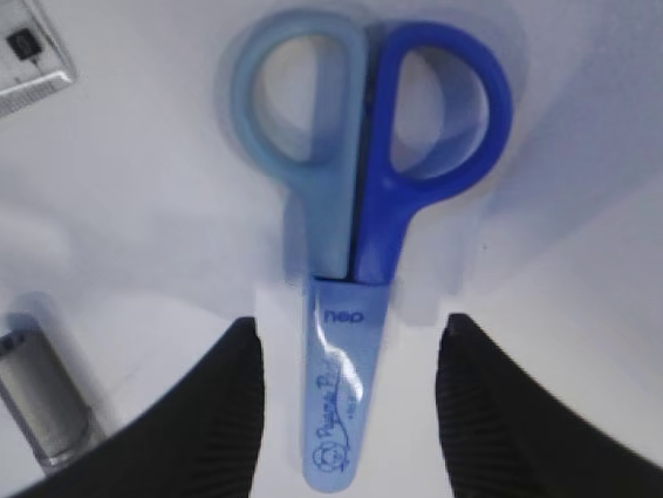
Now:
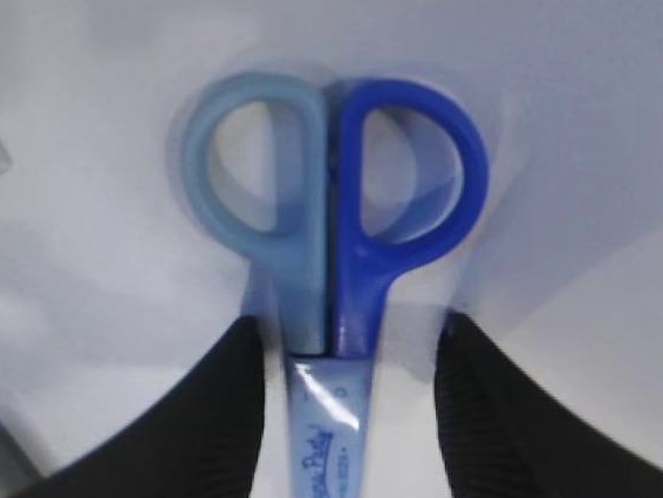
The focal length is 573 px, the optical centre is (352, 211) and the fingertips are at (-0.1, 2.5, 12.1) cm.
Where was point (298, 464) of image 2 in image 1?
[311, 381]
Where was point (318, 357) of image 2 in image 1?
[340, 282]
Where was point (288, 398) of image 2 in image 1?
[309, 323]
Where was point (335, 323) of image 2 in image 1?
[358, 249]
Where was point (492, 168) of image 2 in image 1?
[516, 114]
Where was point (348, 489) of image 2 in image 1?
[356, 412]
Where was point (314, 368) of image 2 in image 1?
[335, 292]
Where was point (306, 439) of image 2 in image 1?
[322, 360]
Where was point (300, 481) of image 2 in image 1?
[312, 397]
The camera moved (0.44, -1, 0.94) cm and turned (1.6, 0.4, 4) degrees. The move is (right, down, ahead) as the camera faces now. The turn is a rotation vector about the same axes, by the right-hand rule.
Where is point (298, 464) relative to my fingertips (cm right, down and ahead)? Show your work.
Match in image 1: (311, 381)
Lens distortion: small
Without the rotation = (311, 381) rotated by (-1.6, -0.4, -4) degrees = (319, 401)
Shift in y = 401 - 464 = -63 px
Pixels from centre = 401 - 211 = 190 px
Depth = (focal length * move down - pixels from centre * move ahead) / shift = (573 * (-1) - 190 * 0.94) / (-63) = (-573 - 178.6) / (-63) = -751.6 / (-63) = 11.9 cm
Right of the camera = (x - centre x) * depth / focal length = (298 - 352) * 11.9 / 573 = -1.1 cm
Down from the camera = (y - centre y) * depth / focal length = (464 - 211) * 11.9 / 573 = 5.3 cm
From the fingertips = (right, down, depth) - fingertips = (-1.1, 5.3, 11.9) - (-0.1, 2.5, 12.1) = (-1.0, 2.8, -0.2) cm
Between the fingers? no
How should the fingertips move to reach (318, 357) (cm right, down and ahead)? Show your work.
Match in image 1: (340, 282)
Lens distortion: small
Without the rotation = (340, 282) rotated by (-1.6, -0.4, -4) degrees = (342, 299)
Shift in y = 299 - 357 = -58 px
Pixels from centre = 299 - 211 = 88 px
Depth = (focal length * move down - pixels from centre * move ahead) / shift = (573 * (-1) - 88 * 0.94) / (-58) = (-573 - 82.72) / (-58) = -655.72 / (-58) = 11.3 cm
Right of the camera = (x - centre x) * depth / focal length = (318 - 352) * 11.3 / 573 = -0.7 cm
Down from the camera = (y - centre y) * depth / focal length = (357 - 211) * 11.3 / 573 = 2.9 cm
From the fingertips = (right, down, depth) - fingertips = (-0.7, 2.9, 11.3) - (-0.1, 2.5, 12.1) = (-0.6, 0.4, -0.8) cm
Between the fingers? yes
